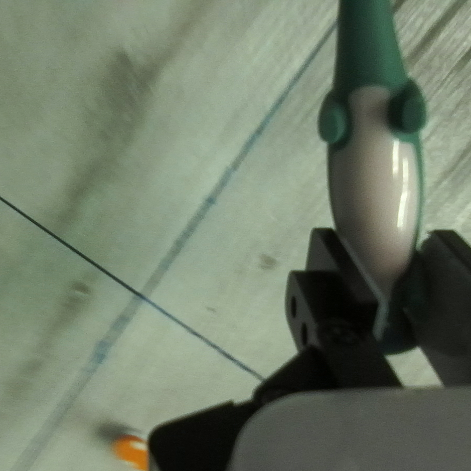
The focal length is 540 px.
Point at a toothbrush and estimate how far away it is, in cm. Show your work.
Location: (371, 112)
Opposite edges: (328, 167), (422, 171)
Apparent size = sqrt((422 - 328)^2 + (171 - 167)^2) = 94 px
Real size ≈ 2.4 cm
Distance = focal length * real size / apparent size = 540 * 2.4 / 94 = 13.8 cm
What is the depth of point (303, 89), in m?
0.222
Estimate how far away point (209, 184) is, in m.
0.233
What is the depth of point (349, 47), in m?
0.141
